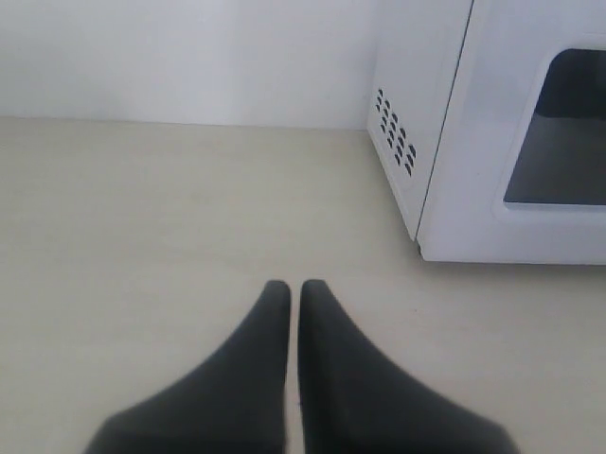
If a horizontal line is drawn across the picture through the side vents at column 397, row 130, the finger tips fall below it.
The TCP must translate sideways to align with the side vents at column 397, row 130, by 10.0 cm to the right.
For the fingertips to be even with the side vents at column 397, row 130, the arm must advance 38.9 cm.
